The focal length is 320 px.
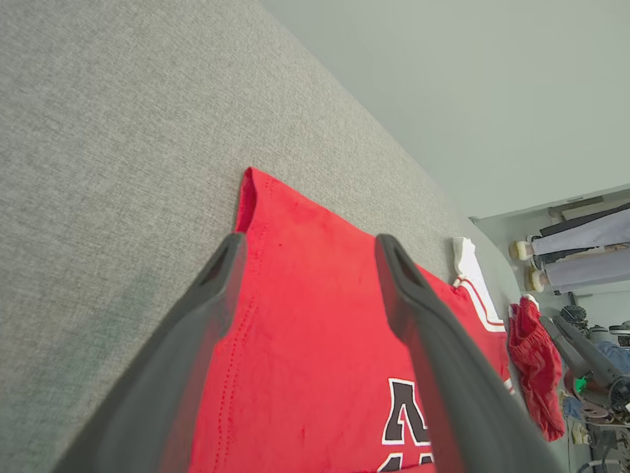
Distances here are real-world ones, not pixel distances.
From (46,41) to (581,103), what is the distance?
76.6 centimetres

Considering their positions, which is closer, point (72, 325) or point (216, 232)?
point (72, 325)

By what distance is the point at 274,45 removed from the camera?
22.8 cm

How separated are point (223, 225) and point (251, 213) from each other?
0.72 inches

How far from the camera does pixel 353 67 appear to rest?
22.81 inches

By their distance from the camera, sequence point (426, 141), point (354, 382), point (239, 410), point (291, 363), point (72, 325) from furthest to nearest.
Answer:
point (426, 141)
point (354, 382)
point (291, 363)
point (239, 410)
point (72, 325)

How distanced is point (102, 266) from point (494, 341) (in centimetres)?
40.5

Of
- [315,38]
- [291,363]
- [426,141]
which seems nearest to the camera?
[291,363]

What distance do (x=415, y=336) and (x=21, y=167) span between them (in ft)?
0.448

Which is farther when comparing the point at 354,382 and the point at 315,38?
the point at 315,38

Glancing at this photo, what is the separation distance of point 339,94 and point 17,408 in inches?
11.16

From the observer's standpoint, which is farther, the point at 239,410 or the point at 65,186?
the point at 239,410

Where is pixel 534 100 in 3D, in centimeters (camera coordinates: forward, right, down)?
(58.9, 40.5, -25.1)

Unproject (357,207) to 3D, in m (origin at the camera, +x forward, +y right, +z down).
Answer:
(0.250, 0.034, -0.023)

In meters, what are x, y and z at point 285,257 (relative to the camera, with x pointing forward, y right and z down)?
(0.179, -0.016, 0.011)

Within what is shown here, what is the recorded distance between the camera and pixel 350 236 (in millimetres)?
225

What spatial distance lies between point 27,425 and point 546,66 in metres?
0.733

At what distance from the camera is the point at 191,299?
0.246 feet

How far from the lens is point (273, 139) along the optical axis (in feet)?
0.652

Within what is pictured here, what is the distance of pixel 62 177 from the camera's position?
4.38 inches

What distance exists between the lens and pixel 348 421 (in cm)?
18.6

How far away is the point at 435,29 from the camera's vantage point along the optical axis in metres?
0.502

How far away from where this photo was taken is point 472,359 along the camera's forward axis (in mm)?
66
